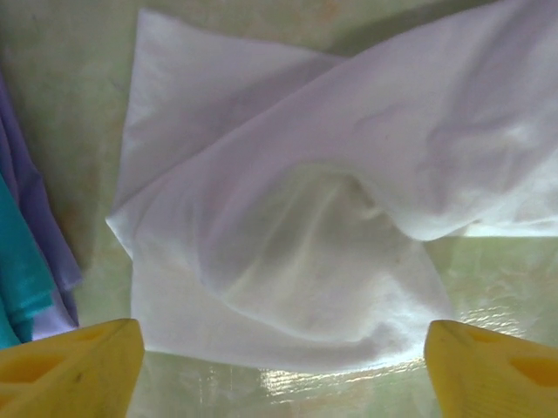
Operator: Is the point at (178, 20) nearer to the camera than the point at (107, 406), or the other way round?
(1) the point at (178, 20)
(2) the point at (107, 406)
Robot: (2) the point at (107, 406)
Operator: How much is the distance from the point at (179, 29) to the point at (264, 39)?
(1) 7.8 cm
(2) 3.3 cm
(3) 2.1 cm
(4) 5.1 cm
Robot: (4) 5.1 cm
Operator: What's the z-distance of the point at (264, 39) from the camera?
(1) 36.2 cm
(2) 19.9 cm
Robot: (2) 19.9 cm
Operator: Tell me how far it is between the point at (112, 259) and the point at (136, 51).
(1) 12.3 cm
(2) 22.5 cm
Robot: (1) 12.3 cm
